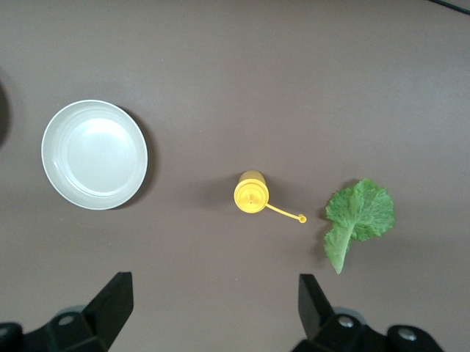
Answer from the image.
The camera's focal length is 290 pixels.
**To slide the green lettuce leaf away from the centre of the photo, which side of it should you push on, right or left?**
Left.

**To swap the places of the green lettuce leaf and the yellow squeeze bottle at (252, 193), which way in the image must the yellow squeeze bottle at (252, 193) move, left or right?**
Right.

